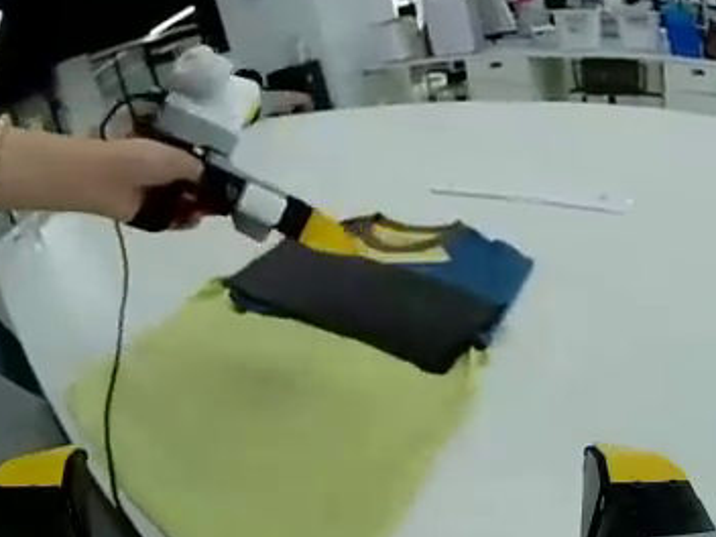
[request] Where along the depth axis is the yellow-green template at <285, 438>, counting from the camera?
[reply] ~0.305 m
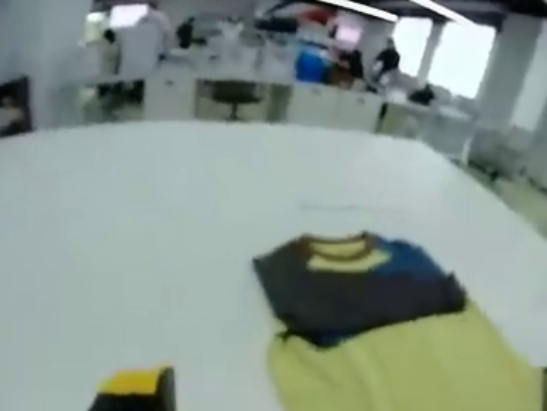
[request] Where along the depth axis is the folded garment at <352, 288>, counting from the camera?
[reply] ~0.443 m
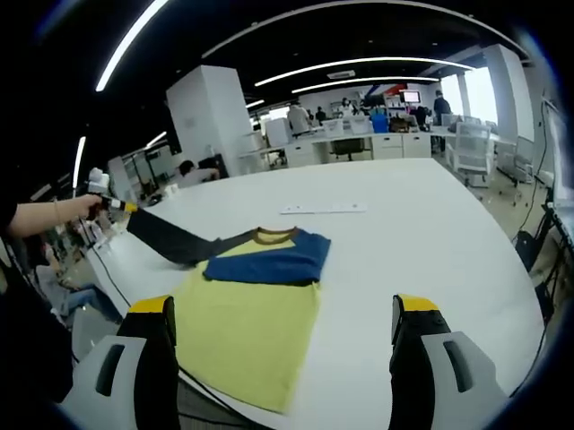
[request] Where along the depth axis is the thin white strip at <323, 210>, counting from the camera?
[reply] ~0.615 m
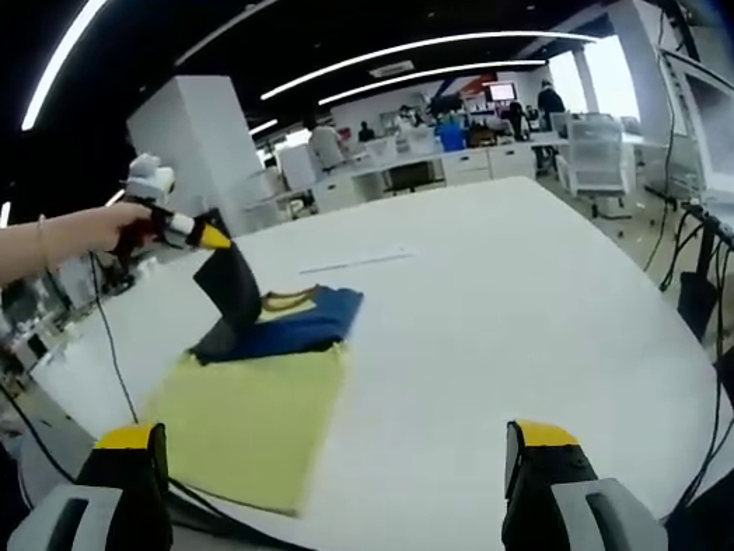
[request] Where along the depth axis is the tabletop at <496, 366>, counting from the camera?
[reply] ~0.309 m
